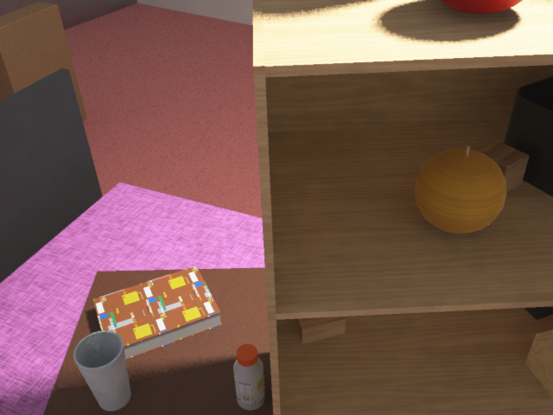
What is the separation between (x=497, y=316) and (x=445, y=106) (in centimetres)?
26.7

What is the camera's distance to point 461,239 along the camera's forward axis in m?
0.498

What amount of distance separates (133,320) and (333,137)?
19.79 inches

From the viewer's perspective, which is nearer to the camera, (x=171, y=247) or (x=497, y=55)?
(x=497, y=55)

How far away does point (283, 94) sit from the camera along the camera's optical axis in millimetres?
640

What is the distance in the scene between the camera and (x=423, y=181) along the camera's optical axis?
48.3 centimetres

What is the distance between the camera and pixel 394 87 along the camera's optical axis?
640 millimetres

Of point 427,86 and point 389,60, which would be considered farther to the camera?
point 427,86

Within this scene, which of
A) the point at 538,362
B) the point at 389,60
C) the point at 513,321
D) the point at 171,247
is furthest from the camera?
the point at 171,247

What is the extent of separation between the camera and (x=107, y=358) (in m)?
0.840

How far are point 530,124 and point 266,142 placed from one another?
0.326 meters

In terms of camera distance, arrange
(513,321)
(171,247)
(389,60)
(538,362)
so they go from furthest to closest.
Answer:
(171,247) → (513,321) → (538,362) → (389,60)

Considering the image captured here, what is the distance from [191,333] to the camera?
37.28 inches

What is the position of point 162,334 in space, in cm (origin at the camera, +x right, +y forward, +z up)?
(-19.0, 91.8, -21.0)

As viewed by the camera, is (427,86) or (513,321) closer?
(427,86)

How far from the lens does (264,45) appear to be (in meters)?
0.339

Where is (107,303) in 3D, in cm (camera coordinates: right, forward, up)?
(-29.7, 97.3, -16.8)

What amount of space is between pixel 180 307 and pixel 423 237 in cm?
56.7

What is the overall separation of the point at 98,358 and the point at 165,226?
409mm

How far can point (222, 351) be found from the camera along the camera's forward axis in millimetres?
920

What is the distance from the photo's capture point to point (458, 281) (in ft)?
1.494

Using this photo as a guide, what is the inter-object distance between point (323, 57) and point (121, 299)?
2.513ft

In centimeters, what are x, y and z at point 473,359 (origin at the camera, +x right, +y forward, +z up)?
(22.7, 63.8, -17.5)
